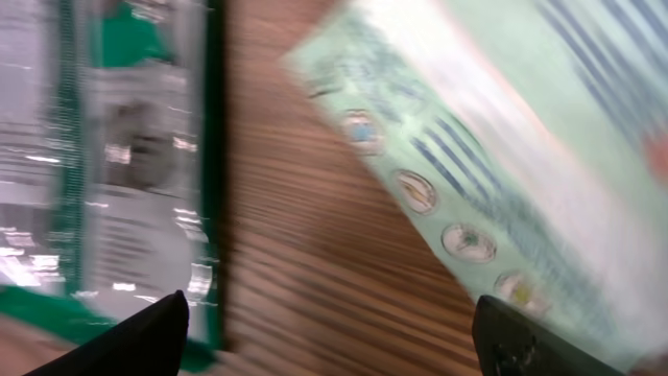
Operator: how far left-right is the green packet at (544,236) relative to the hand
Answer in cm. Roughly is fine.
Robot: right: 6cm
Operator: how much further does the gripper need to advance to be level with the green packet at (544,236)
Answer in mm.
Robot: ~7mm
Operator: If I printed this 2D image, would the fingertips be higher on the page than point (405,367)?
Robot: yes
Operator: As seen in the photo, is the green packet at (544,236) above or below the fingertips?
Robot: above
